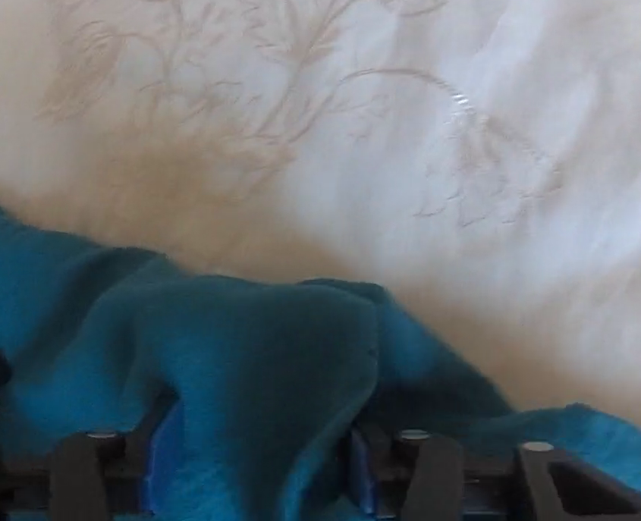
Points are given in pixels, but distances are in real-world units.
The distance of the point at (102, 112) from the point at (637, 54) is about 0.230 m.
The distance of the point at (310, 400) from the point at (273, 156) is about 0.107 m.
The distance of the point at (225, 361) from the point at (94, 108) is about 0.171 m.
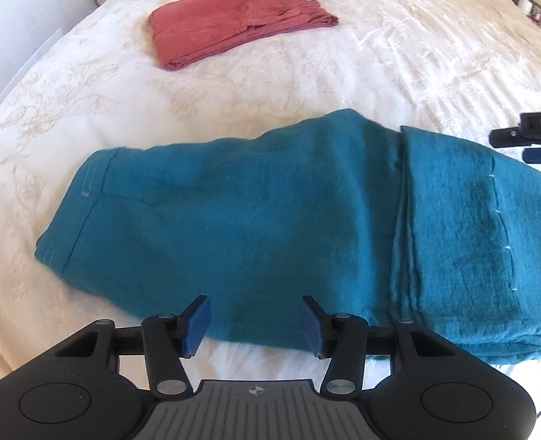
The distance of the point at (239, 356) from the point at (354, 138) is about 0.228 m.
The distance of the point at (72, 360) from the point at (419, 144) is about 0.317 m.
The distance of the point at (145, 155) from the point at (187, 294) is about 0.148 m.
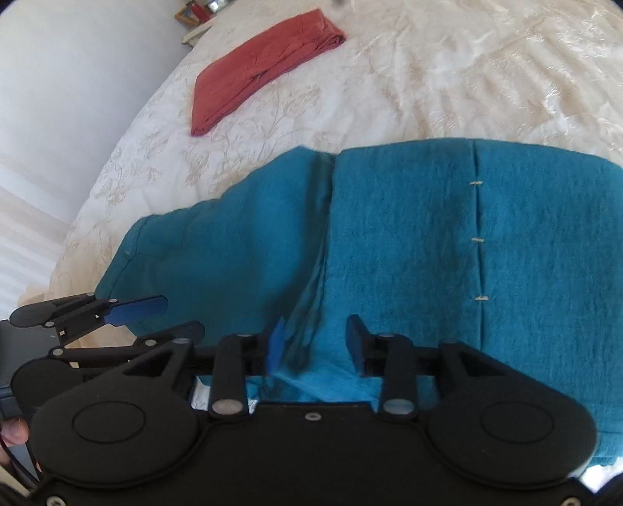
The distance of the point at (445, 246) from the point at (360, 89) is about 0.232 m.
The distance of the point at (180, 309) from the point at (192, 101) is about 0.490 m.
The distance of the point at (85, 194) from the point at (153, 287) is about 1.212 m.
